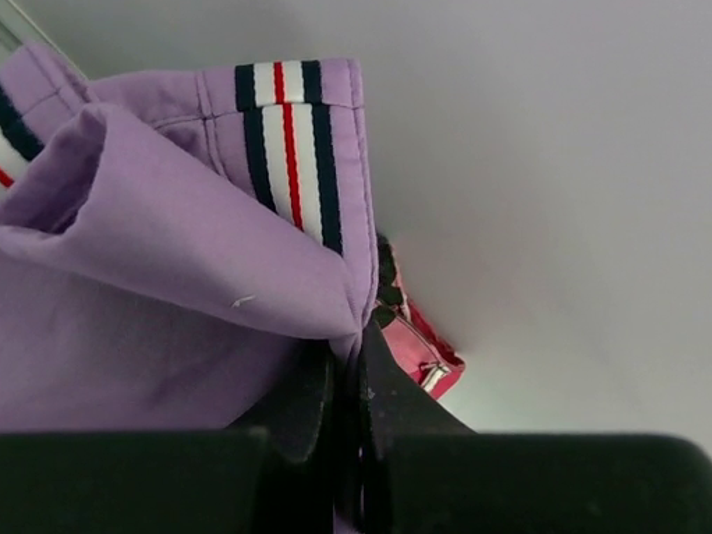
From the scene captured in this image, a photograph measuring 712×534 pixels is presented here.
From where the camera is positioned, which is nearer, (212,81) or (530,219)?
(212,81)

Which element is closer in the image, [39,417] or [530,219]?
[39,417]

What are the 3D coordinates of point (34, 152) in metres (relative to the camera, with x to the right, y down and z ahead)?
(-0.081, -0.029, 0.135)

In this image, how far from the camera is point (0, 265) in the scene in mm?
136

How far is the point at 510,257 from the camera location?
224 mm

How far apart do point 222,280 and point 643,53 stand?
0.377 ft

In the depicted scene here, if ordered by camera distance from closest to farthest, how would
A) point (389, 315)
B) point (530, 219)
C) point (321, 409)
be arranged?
point (321, 409) → point (530, 219) → point (389, 315)

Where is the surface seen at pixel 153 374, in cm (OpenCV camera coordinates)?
(-5.4, 2.9, 14.7)

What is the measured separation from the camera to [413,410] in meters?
0.087

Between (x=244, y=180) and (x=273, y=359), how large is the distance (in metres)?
0.047

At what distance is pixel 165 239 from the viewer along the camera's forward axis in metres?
0.113

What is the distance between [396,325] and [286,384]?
0.560ft

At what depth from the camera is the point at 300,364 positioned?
11.1 cm

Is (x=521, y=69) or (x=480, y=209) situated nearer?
(x=521, y=69)

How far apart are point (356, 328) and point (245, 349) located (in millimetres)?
35

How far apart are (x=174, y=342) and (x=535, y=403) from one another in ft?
0.784

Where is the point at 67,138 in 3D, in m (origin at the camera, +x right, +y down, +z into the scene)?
(-0.066, -0.029, 0.124)

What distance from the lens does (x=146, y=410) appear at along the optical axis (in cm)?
14.9

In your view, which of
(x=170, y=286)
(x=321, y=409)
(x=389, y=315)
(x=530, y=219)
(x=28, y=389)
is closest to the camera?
(x=321, y=409)

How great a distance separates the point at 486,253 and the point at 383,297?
0.054 m

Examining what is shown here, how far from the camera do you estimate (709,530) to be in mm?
31

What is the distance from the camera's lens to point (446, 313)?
29.2 cm

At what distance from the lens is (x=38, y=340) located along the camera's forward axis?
0.466 feet
